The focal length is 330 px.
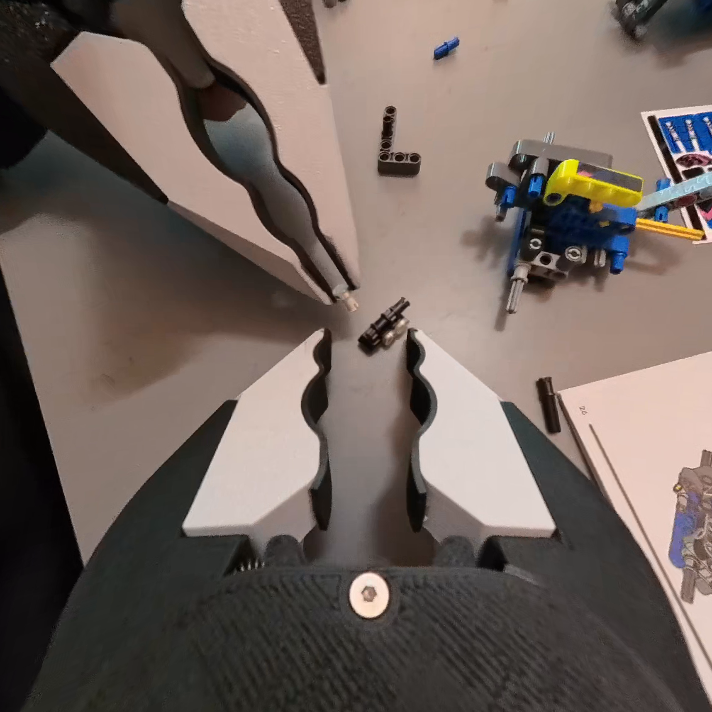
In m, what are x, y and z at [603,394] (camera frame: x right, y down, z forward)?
(0.109, 0.017, 0.142)

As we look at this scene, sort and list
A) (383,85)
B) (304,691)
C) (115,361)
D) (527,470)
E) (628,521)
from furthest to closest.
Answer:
(383,85), (115,361), (628,521), (527,470), (304,691)

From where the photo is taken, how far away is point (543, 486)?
0.068m

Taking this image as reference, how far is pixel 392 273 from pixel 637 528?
148 mm

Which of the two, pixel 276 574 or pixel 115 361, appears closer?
pixel 276 574

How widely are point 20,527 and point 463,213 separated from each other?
0.243m

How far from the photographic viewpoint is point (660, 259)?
0.158 m

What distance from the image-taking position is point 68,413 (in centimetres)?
16.3

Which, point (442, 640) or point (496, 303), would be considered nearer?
point (442, 640)

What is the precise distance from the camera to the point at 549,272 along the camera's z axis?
0.487ft

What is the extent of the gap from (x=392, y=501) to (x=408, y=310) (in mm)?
88

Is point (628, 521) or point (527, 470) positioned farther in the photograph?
point (628, 521)

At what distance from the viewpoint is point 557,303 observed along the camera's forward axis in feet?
0.513

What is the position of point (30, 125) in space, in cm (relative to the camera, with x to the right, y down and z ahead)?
(-16.9, -12.0, 18.4)

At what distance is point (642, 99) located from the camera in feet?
0.606

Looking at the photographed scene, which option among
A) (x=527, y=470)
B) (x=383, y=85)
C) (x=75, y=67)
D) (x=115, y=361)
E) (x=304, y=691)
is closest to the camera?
(x=304, y=691)

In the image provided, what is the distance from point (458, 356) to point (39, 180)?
0.260 m

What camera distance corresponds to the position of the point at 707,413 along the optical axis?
13.4cm

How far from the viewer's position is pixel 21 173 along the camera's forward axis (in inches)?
8.23

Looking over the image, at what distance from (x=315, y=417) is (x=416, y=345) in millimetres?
44

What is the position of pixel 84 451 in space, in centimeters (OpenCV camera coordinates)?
(-12.3, 4.4, 15.7)

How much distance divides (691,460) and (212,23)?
22.4 centimetres

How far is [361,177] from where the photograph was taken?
18.8cm
